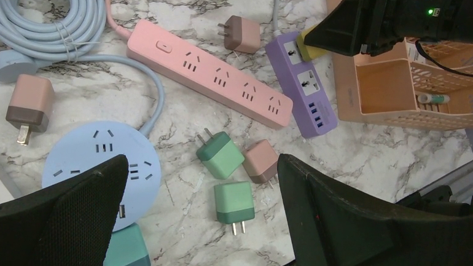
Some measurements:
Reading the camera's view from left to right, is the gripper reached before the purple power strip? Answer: yes
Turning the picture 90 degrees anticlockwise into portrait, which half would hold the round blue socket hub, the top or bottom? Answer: bottom
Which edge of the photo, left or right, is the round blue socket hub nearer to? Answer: left
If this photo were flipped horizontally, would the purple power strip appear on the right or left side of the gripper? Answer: left
